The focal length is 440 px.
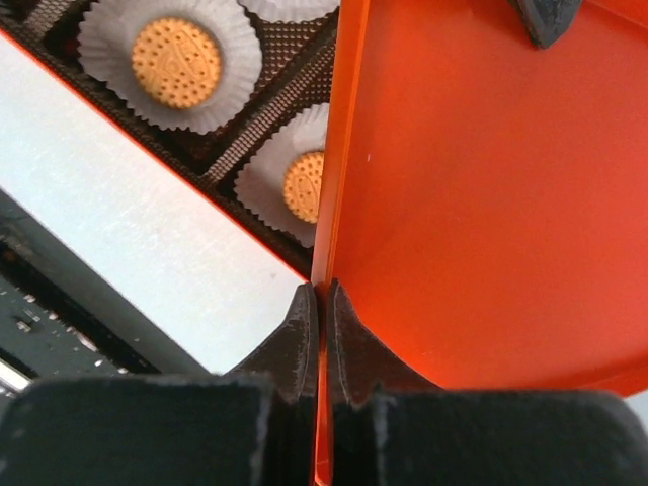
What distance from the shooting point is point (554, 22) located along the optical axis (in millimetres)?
166

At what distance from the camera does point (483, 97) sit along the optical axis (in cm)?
16.5

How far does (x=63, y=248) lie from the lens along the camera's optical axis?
28.2 cm

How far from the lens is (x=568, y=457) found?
0.031 meters

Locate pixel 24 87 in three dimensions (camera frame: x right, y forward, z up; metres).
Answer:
(-0.168, 0.244, 0.087)

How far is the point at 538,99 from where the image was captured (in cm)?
18.0

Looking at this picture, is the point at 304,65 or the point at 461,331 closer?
the point at 461,331

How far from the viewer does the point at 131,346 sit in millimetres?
318

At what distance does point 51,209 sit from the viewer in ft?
0.885

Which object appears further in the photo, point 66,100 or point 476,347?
point 66,100

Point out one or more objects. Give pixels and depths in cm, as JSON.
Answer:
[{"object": "white liner cup", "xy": [102, 46], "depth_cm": 23.1}]

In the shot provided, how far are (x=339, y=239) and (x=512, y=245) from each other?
9.5 cm

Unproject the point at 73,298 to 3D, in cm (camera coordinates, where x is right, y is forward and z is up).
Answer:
(-17.0, 29.5, -3.7)

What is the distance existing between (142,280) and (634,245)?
1.017ft

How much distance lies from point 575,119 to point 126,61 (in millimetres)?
233

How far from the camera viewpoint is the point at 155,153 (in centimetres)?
22.3

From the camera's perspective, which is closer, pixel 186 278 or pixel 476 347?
pixel 476 347

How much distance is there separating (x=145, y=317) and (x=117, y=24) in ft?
0.619
